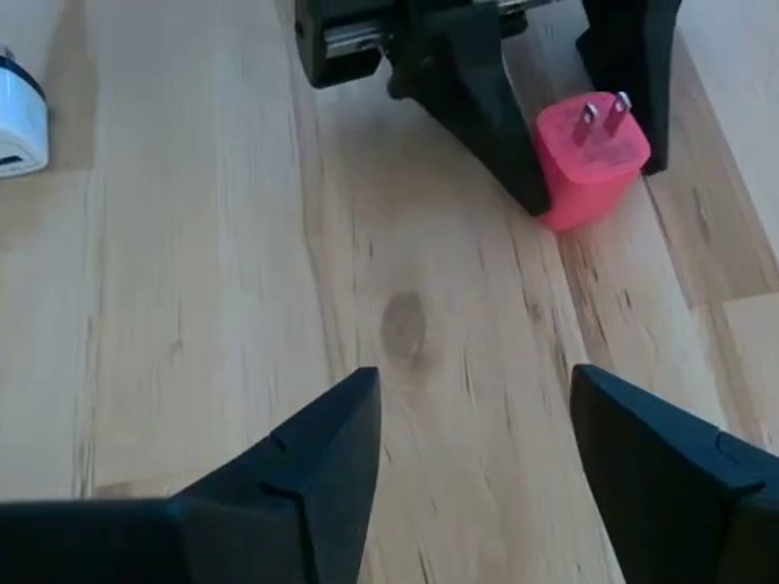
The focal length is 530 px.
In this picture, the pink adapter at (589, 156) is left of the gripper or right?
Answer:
right
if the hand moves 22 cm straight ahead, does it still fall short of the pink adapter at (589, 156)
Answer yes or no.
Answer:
no
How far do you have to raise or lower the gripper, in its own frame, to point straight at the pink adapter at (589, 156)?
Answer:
up by 3.6 cm
